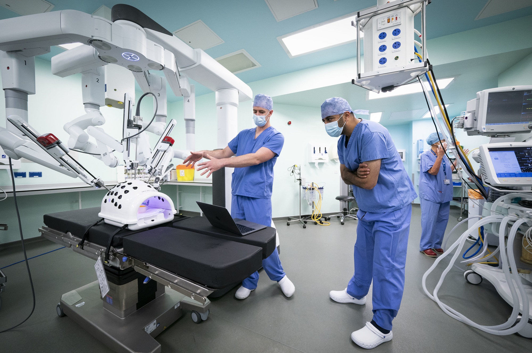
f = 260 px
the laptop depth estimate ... 1.6 metres
